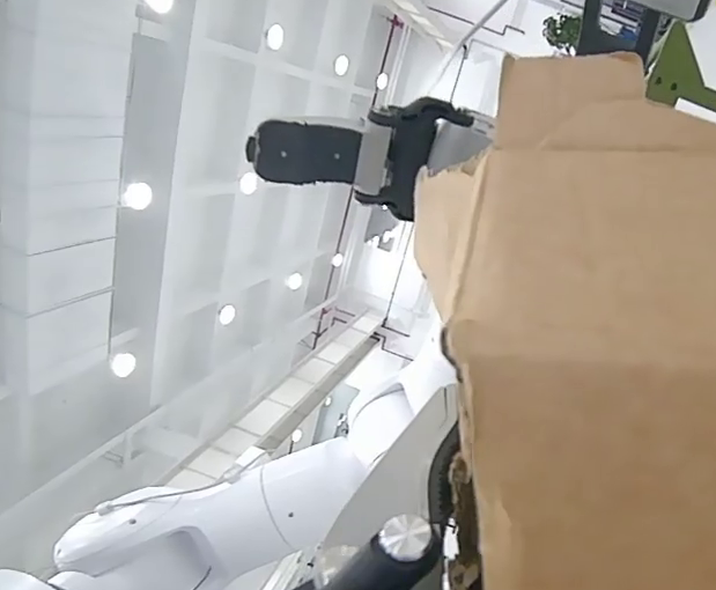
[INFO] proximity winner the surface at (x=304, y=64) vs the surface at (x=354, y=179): The surface at (x=354, y=179)
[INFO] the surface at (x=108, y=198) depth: 14.8 feet
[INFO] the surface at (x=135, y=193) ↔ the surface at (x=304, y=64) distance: 7.0 feet
